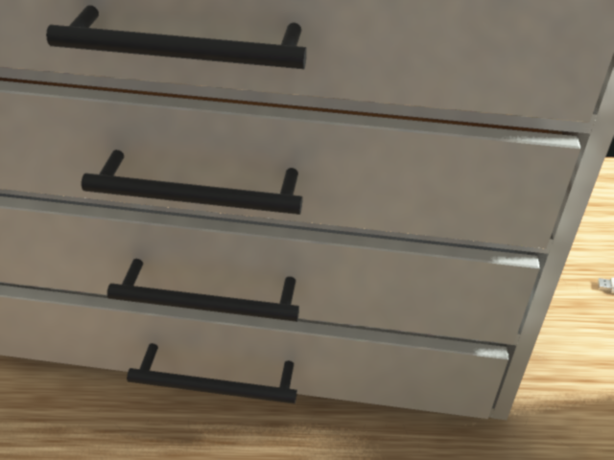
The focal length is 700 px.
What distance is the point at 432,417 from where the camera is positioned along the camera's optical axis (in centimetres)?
58.2

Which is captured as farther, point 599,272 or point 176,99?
point 599,272

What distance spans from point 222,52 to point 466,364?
307mm

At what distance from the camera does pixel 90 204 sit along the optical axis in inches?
23.90

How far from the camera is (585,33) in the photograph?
1.143 ft

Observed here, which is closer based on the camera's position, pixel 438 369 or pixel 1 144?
pixel 1 144

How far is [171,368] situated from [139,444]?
63mm

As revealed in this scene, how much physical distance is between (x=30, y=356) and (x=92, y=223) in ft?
0.594

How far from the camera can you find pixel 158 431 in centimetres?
56.6

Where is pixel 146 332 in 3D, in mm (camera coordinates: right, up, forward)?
(-126, -80, 553)

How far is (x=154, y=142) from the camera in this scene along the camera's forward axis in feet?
1.409

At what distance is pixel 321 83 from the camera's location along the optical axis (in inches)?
15.25

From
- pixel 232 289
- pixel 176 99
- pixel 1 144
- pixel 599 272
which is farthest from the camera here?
pixel 599 272

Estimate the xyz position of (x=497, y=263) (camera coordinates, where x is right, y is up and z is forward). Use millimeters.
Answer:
(123, -21, 456)

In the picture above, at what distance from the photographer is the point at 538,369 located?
62.2cm

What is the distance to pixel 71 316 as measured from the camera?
1.814 feet

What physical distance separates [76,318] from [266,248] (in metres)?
0.182

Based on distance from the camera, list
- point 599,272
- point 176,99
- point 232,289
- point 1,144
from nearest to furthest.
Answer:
point 176,99, point 1,144, point 232,289, point 599,272

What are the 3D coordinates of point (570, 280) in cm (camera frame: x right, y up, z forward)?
(26.5, -5.1, 70.7)

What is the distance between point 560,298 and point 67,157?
0.481m

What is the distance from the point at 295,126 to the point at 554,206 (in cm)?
16.2

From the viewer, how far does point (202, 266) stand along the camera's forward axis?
1.625 feet

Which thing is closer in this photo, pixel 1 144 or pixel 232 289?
pixel 1 144
